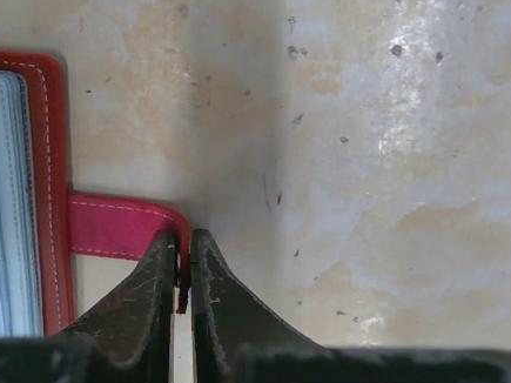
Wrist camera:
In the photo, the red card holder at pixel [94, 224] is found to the left of the gripper.
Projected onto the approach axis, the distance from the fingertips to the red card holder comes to 0.5 centimetres.
